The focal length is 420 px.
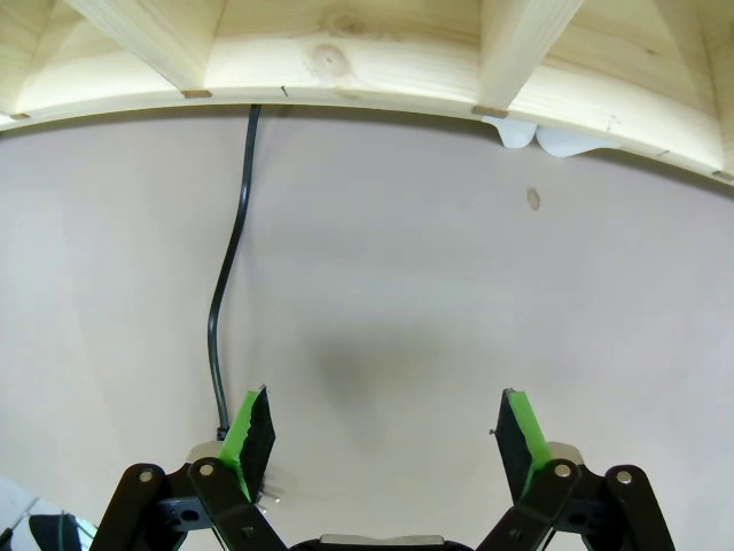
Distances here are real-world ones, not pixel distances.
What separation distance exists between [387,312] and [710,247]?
0.29 m

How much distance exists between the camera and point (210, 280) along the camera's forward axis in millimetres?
300

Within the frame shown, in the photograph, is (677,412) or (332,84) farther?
(677,412)

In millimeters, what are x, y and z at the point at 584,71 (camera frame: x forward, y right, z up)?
(211, 135, 133)

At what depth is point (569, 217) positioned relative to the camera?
0.28 meters

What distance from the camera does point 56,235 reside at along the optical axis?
0.31 meters

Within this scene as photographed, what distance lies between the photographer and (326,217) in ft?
0.96

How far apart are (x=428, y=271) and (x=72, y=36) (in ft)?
1.15

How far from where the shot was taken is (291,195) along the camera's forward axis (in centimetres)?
29.5

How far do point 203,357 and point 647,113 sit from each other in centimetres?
36.3

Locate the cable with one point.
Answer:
[226,270]

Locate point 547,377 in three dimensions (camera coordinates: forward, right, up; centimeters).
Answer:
(28.7, 13.5, -6.9)

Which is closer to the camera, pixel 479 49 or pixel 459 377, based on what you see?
pixel 479 49

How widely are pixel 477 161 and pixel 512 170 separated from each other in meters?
0.03

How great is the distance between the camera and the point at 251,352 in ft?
0.98

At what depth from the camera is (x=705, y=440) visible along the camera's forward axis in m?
0.28

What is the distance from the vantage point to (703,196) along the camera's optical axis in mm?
273

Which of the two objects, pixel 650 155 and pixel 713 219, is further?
pixel 713 219
